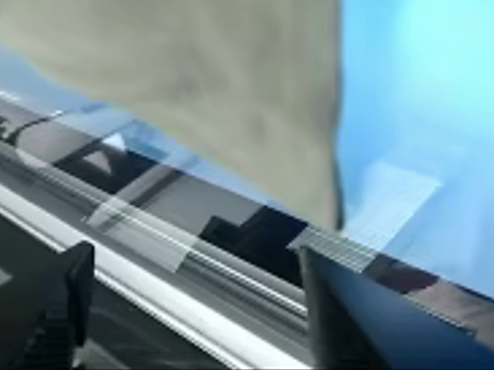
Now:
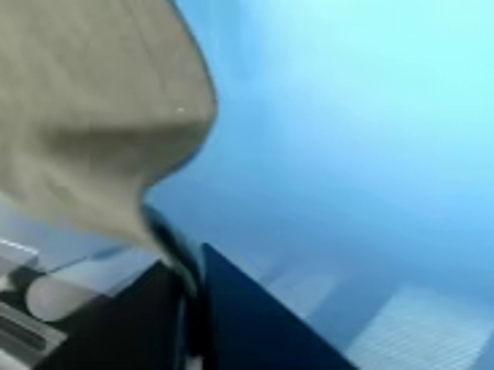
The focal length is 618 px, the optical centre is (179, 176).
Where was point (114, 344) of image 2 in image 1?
on the gripper
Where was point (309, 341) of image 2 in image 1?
on the gripper
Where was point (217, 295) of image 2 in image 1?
on the gripper
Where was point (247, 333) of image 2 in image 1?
on the gripper
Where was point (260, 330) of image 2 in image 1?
on the gripper
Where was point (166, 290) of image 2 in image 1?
on the gripper
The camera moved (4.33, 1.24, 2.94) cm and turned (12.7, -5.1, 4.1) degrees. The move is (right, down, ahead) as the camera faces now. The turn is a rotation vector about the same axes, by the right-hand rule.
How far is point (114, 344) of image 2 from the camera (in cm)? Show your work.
In image 1: it moves with the camera, so can't triangulate
Estimated depth ≈ 10.5 cm
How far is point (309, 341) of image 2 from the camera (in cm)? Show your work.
In image 1: it moves with the camera, so can't triangulate
Estimated depth ≈ 10.8 cm
